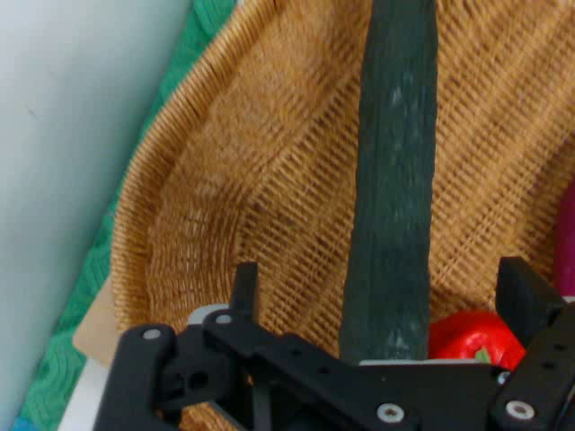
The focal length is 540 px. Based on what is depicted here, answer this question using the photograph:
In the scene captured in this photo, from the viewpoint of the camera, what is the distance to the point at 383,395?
0.324 feet

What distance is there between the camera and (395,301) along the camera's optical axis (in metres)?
0.23

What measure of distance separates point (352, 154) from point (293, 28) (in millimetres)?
78

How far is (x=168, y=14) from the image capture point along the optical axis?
0.34 m

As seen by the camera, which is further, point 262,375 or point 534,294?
point 534,294

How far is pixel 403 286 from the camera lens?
0.24 meters

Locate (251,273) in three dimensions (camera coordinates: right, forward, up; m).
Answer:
(-0.012, 0.172, -0.019)

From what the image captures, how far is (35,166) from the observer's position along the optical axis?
0.33 m

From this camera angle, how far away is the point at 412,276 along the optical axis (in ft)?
0.78

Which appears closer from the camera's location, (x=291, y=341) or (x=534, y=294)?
(x=291, y=341)

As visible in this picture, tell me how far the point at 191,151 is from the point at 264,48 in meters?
0.07

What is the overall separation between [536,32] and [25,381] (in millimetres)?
372

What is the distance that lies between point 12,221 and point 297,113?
183mm

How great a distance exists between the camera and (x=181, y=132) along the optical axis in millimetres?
281

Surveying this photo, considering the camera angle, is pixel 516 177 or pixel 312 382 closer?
pixel 312 382

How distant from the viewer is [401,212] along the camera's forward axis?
9.47 inches

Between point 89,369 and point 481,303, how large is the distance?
231 mm

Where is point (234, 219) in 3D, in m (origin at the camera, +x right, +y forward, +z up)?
(-0.032, 0.318, -0.003)

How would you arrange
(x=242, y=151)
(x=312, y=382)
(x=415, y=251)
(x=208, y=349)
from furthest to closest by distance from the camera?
(x=242, y=151) > (x=415, y=251) > (x=208, y=349) > (x=312, y=382)

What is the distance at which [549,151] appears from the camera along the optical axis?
31.5 centimetres

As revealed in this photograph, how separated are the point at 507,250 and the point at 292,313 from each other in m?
0.13

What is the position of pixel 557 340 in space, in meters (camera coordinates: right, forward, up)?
(0.058, 0.118, -0.027)

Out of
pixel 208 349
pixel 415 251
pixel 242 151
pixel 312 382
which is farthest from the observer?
pixel 242 151
